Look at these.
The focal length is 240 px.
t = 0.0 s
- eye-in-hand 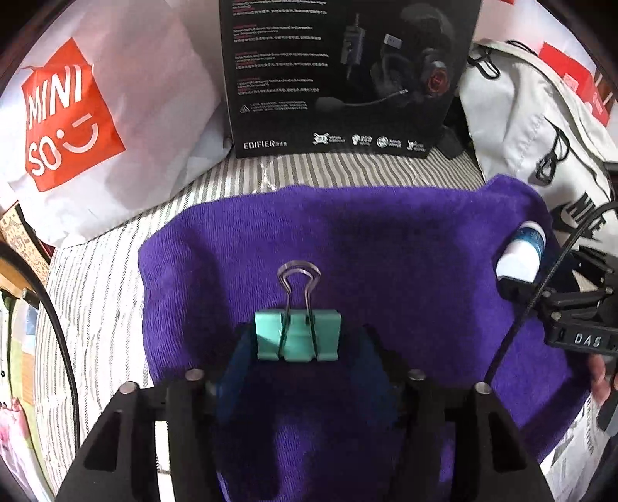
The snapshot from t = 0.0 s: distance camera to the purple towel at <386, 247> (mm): 151
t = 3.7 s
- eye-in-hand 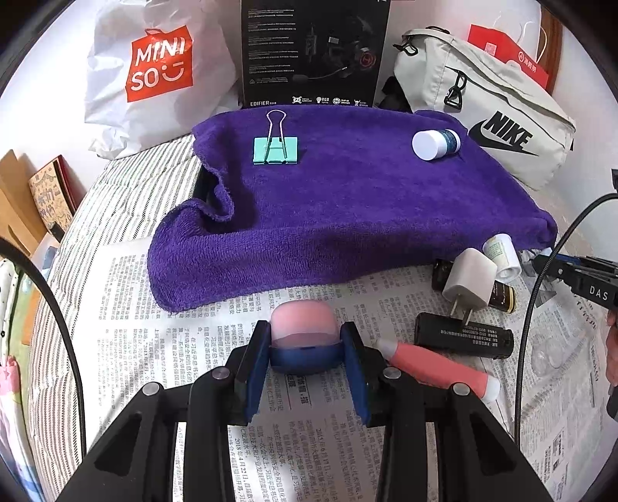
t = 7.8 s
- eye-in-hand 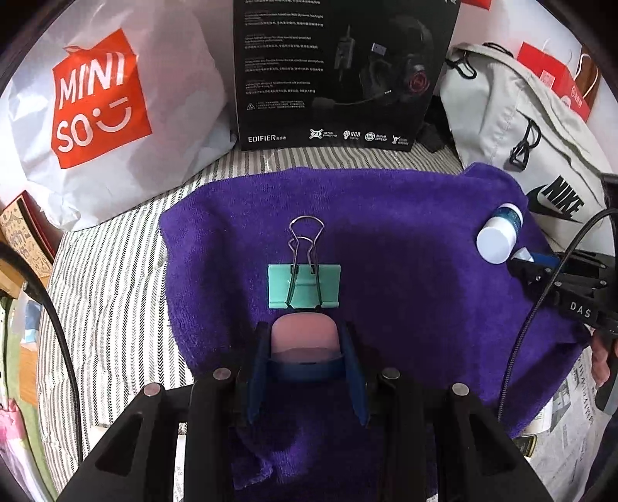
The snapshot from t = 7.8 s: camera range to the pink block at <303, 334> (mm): 104
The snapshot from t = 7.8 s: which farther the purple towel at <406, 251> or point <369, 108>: point <369, 108>
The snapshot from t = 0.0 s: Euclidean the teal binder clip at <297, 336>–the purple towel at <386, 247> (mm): 84
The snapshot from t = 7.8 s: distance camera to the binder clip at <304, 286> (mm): 134
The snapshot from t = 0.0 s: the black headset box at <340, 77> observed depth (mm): 143
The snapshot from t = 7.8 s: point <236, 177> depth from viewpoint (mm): 151
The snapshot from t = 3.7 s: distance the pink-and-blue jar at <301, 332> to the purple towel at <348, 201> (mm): 118
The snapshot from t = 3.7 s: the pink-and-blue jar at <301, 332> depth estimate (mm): 102
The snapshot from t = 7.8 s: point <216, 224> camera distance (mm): 139
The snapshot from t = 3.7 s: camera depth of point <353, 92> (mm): 297
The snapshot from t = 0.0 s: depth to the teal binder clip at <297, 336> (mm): 112
